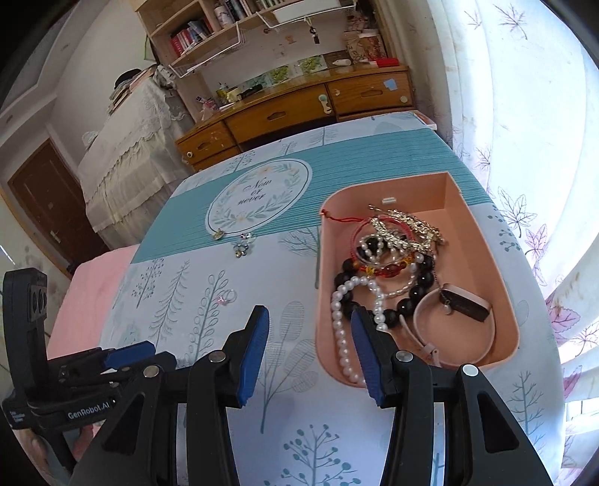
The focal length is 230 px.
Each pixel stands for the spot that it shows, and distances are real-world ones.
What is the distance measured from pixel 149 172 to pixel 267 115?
0.768 meters

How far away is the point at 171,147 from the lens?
3.469 ft

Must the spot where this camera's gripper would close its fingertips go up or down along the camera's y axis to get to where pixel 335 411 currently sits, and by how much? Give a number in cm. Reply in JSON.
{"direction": "down", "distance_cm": 7.7}

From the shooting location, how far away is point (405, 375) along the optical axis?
0.069m

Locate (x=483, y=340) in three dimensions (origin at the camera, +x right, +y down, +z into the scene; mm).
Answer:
(127, 61, 123)

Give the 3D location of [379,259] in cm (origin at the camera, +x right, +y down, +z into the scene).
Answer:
(6.3, 0.2, 20.1)

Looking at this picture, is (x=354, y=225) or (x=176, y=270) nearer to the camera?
(x=354, y=225)

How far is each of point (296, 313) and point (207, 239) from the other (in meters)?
0.214

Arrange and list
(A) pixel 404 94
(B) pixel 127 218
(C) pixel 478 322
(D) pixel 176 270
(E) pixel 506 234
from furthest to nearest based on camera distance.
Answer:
(B) pixel 127 218 → (A) pixel 404 94 → (D) pixel 176 270 → (E) pixel 506 234 → (C) pixel 478 322

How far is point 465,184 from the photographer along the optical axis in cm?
23.0

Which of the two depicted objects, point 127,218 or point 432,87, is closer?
point 432,87

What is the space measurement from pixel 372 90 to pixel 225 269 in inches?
34.82

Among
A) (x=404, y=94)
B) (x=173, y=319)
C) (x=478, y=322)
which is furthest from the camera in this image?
(x=404, y=94)

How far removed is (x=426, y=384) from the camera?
0.199ft

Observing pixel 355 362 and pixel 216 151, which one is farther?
pixel 216 151

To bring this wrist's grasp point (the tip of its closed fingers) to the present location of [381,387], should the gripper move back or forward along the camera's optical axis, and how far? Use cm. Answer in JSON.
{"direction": "back", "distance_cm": 6.2}

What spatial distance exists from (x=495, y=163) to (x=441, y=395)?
0.457 metres

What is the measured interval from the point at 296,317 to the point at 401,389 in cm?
14.5

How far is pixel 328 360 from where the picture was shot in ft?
0.462

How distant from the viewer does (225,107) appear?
109.7cm

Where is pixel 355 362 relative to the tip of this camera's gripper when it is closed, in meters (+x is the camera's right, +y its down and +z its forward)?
(0.033, 0.041, 0.026)

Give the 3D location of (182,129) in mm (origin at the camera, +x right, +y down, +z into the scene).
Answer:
(-770, -777, 1081)

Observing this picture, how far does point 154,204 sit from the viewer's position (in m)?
1.219

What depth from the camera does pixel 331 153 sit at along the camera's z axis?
0.375 meters

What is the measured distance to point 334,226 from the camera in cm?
21.6

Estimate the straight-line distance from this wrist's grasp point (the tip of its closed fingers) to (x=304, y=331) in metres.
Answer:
0.068

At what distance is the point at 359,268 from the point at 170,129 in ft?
4.736
